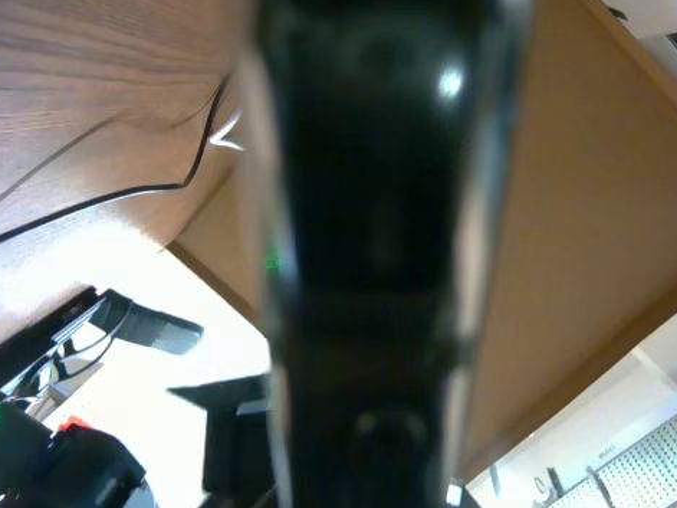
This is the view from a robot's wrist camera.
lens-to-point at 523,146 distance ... 0.802 metres
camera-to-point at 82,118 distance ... 0.260 metres
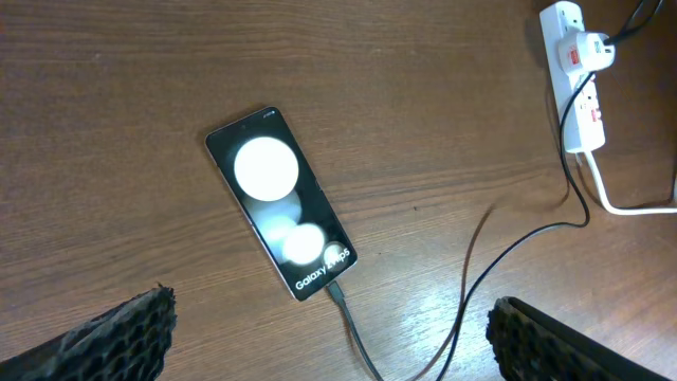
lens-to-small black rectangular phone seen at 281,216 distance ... 0.304 metres
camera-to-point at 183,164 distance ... 0.281 metres
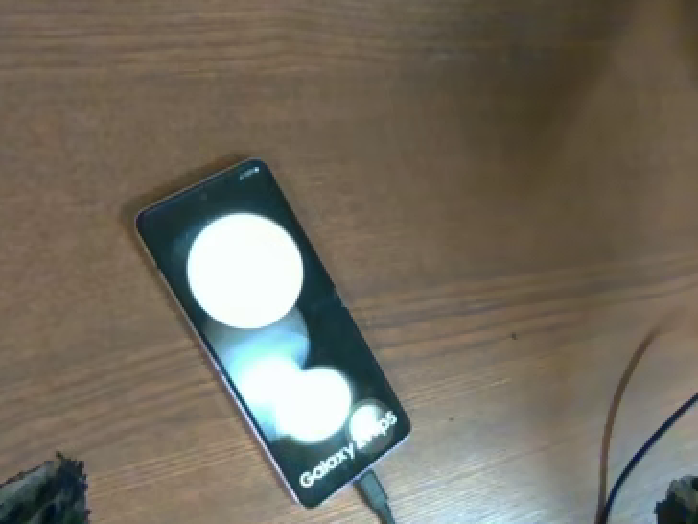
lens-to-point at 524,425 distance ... 0.360 metres
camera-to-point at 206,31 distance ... 0.328 metres
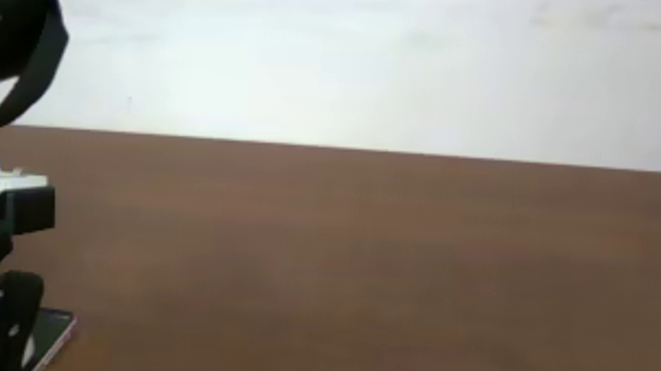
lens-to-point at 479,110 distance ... 0.609 metres
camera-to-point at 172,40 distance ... 0.636 metres
